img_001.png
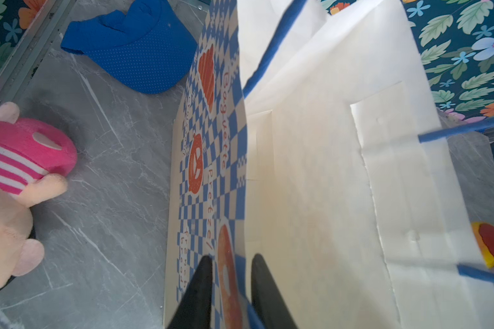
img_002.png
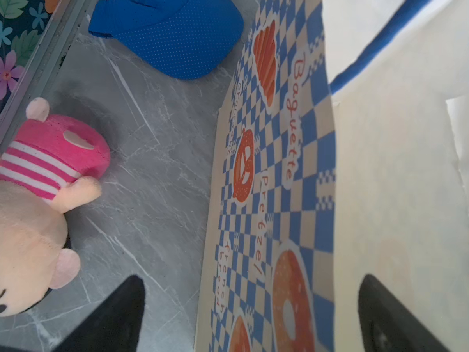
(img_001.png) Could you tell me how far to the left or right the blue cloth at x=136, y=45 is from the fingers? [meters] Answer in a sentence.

For the fingers to line up with the blue cloth at x=136, y=45, the hand should shift 0.148 meters to the left.

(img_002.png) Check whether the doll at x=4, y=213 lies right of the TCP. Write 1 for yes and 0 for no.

0

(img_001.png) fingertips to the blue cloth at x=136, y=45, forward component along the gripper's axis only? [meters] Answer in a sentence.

In the gripper's forward direction, the gap from the tips to the blue cloth at x=136, y=45 measures 0.312 meters.

